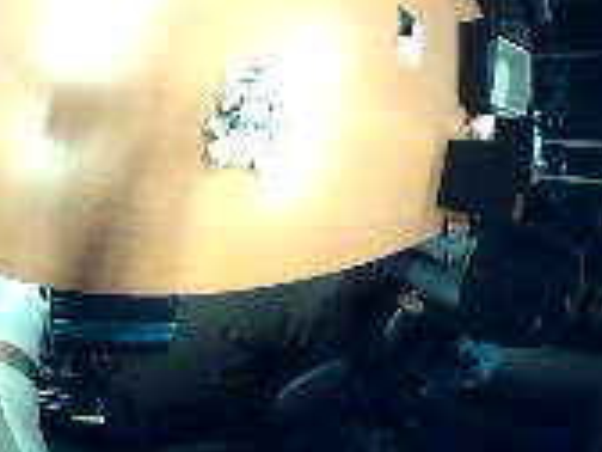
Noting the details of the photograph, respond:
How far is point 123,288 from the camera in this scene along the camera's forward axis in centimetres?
39.4

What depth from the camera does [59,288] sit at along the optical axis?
1.079 feet

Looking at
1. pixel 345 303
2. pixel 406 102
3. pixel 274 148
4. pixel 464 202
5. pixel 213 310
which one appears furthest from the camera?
pixel 345 303

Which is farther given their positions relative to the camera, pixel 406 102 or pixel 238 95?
pixel 406 102

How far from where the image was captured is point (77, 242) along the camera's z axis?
1.057 feet

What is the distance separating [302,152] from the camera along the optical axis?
524 mm

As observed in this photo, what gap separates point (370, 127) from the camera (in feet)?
2.114

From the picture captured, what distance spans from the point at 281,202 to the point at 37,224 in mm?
416

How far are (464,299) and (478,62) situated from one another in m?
1.032

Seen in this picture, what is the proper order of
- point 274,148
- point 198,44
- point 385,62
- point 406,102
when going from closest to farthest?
point 198,44 → point 274,148 → point 385,62 → point 406,102

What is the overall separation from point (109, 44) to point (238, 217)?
13.81 inches

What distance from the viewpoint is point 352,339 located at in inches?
102.15

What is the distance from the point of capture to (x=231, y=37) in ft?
1.111

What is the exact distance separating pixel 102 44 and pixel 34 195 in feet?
0.763

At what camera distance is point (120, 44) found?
24.5cm

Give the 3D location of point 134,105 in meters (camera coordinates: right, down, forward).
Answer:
(-0.232, -0.148, 0.296)

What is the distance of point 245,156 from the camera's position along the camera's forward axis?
0.380 metres

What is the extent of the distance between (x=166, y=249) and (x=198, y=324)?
128.7 centimetres

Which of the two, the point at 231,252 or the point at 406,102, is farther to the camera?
the point at 406,102

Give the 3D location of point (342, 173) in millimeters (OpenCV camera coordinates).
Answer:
(97, -116, 624)

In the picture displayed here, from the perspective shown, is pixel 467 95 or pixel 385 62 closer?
pixel 385 62

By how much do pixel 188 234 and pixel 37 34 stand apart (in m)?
0.377

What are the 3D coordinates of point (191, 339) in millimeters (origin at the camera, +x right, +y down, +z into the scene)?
(-592, 705, 1541)
